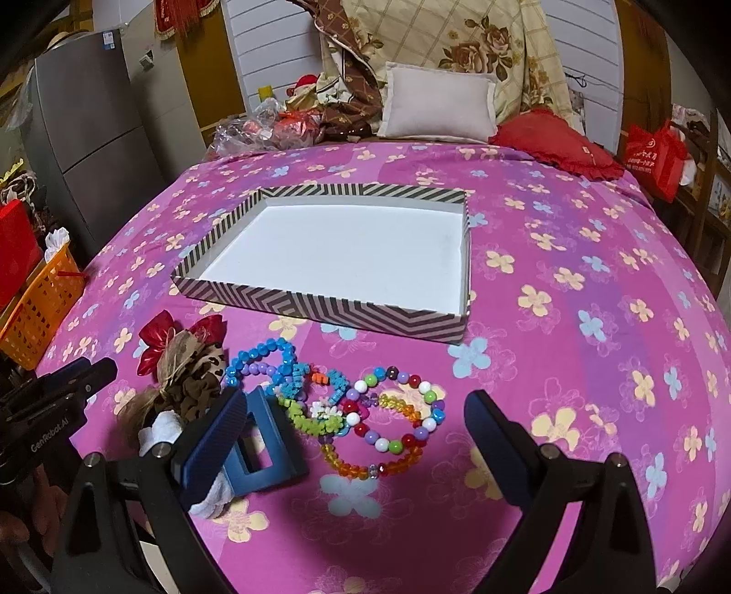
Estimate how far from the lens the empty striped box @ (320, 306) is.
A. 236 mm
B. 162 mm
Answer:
A
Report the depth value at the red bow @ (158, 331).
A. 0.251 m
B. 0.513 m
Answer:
A
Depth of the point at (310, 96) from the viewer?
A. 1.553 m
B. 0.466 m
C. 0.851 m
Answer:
C
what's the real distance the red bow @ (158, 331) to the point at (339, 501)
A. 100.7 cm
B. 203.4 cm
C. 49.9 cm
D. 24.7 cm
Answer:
D
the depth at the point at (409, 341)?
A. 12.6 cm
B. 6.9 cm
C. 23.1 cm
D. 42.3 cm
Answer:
C
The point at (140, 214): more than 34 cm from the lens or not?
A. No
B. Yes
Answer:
B
